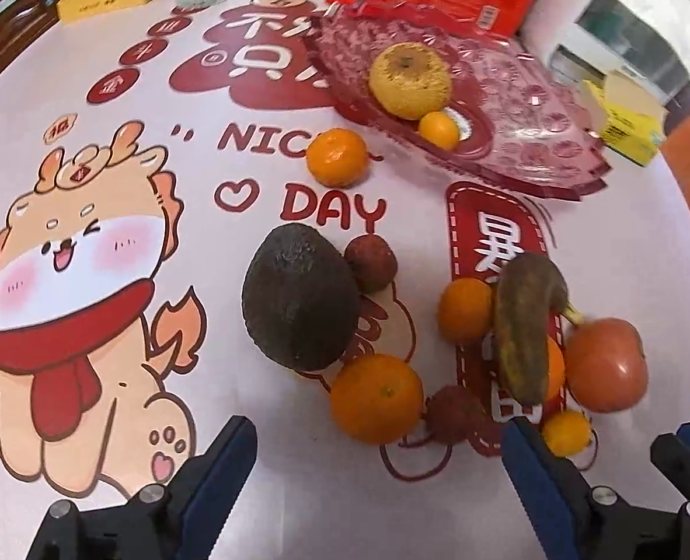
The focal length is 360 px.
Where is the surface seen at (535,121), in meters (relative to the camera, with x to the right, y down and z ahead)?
(0.187, -0.169, 0.303)

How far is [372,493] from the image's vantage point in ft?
0.55

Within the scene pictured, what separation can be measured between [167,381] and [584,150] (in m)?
0.37

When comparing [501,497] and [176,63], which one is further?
[176,63]

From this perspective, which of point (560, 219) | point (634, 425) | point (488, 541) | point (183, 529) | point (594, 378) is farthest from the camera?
point (560, 219)

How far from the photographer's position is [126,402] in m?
0.16

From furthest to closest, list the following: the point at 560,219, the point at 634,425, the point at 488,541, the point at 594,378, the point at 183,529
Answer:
1. the point at 560,219
2. the point at 634,425
3. the point at 594,378
4. the point at 488,541
5. the point at 183,529

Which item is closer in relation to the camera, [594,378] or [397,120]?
[594,378]

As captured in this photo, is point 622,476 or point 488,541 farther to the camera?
point 622,476

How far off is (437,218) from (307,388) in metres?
0.15

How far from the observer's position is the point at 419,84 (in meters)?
0.24

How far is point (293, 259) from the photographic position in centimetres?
15.9

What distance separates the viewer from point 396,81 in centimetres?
25.0

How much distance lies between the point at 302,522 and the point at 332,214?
7.36 inches

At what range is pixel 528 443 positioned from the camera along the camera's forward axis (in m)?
0.09

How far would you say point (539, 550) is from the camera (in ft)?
0.53

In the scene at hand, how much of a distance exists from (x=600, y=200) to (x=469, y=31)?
0.787 ft

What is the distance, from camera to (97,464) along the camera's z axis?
0.14m

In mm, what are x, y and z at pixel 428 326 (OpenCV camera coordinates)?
(51, 28, 214)

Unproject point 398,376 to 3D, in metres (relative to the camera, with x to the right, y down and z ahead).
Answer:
(0.025, 0.045, 0.163)

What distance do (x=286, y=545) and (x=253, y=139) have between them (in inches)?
10.58

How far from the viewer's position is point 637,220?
1.095ft

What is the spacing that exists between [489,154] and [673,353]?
293 millimetres
